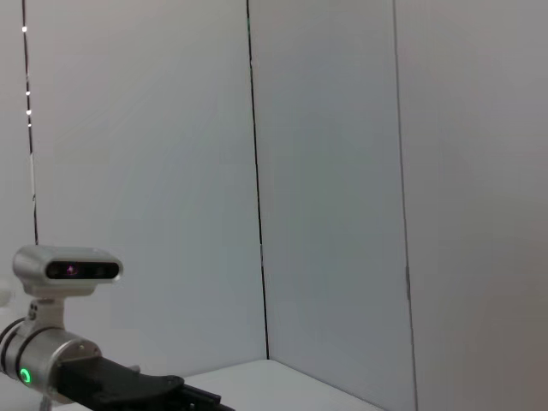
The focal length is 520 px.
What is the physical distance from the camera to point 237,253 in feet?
3.284

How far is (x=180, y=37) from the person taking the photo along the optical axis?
94.7 centimetres

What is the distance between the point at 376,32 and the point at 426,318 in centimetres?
38.5

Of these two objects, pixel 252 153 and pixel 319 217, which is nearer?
pixel 319 217

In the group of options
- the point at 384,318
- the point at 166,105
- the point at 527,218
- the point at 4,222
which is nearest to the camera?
the point at 527,218

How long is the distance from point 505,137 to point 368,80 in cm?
23.2

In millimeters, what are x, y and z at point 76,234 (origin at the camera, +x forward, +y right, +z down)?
(865, -336, 45)

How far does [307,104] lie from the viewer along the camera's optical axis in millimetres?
856

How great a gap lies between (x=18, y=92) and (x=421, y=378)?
736mm

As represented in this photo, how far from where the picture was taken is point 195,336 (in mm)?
964

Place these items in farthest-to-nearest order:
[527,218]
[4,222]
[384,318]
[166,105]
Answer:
[166,105] → [4,222] → [384,318] → [527,218]

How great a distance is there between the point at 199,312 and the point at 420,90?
0.569m

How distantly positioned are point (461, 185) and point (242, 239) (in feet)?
1.634

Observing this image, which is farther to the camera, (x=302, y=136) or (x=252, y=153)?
(x=252, y=153)

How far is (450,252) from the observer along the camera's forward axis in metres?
0.626

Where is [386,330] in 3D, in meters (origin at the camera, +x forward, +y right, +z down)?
(0.734, 0.151, 0.174)

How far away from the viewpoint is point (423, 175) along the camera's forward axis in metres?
0.654

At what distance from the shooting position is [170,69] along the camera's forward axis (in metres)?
0.938

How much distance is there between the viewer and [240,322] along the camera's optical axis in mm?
1006

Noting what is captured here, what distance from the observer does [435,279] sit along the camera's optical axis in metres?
0.651

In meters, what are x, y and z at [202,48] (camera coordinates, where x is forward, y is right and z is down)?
(0.967, -0.143, -0.294)

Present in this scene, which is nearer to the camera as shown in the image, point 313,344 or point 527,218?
point 527,218

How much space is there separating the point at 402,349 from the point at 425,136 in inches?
11.39
